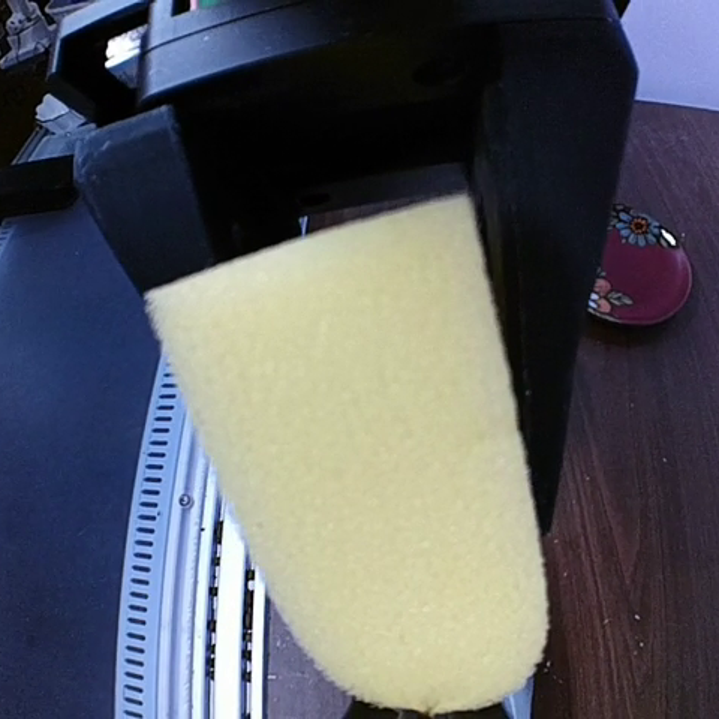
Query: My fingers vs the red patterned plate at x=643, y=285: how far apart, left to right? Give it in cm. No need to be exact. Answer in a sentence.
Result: Compared with the fingertips, the red patterned plate at x=643, y=285 sits off to the side by 22cm right.
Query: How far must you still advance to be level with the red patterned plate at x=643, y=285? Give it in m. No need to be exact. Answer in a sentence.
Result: The approach depth from the fingertips to the red patterned plate at x=643, y=285 is about 0.39m.
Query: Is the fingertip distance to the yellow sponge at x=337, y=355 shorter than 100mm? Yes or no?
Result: Yes
